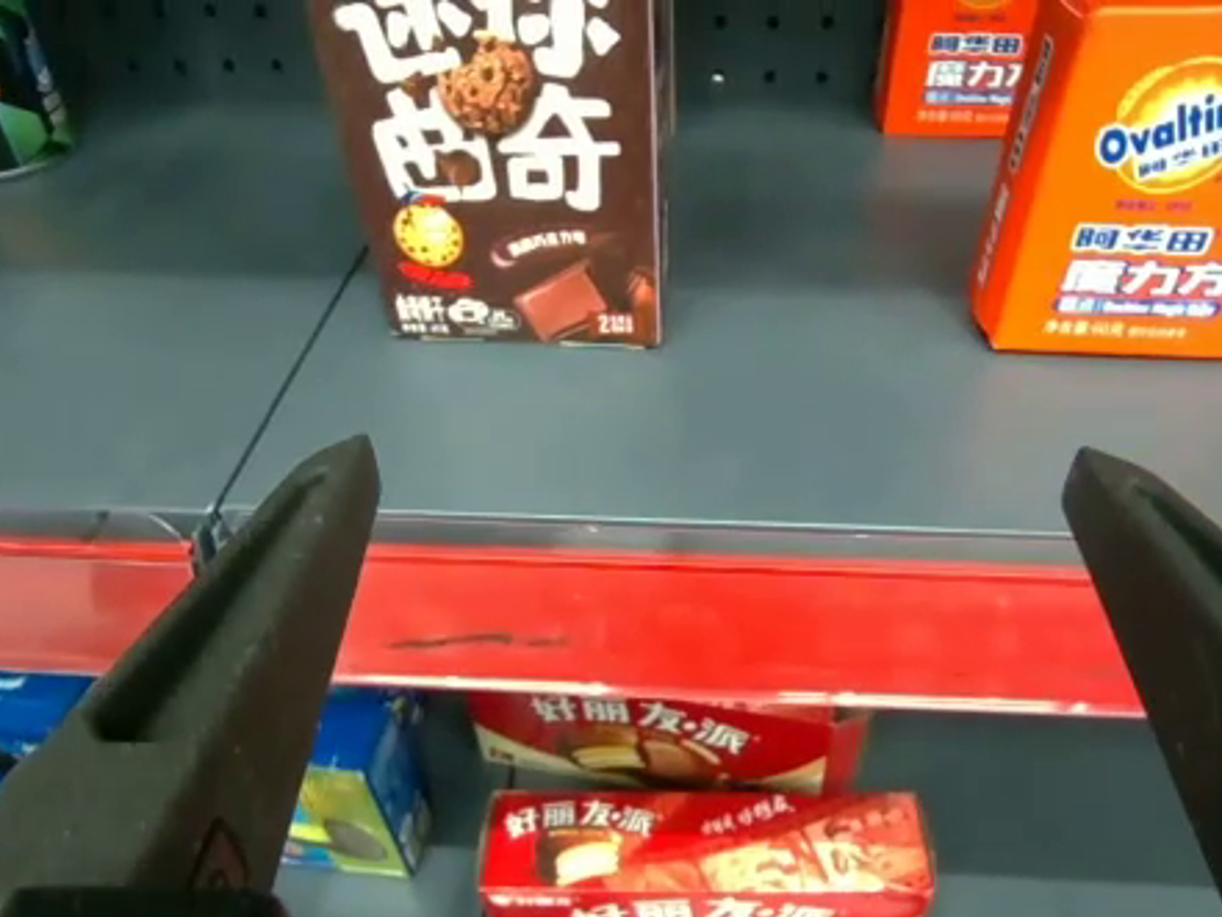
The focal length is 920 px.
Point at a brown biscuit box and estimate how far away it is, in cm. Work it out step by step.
Pixel: (497, 95)
Edges: (353, 173), (658, 173)
Apparent size = 658 − 353 = 305 px
Physical size ≈ 9.4 cm
Depth = focal length × physical size ÷ apparent size = 920 × 9.4 ÷ 305 = 28.4 cm
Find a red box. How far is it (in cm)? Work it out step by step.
Pixel: (641, 882)
Edges: (480, 883), (932, 883)
Apparent size = 932 − 480 = 452 px
Physical size ≈ 23.3 cm
Depth = focal length × physical size ÷ apparent size = 920 × 23.3 ÷ 452 = 47.4 cm
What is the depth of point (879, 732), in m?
0.63
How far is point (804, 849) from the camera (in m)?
0.48
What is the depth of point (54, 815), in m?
0.07
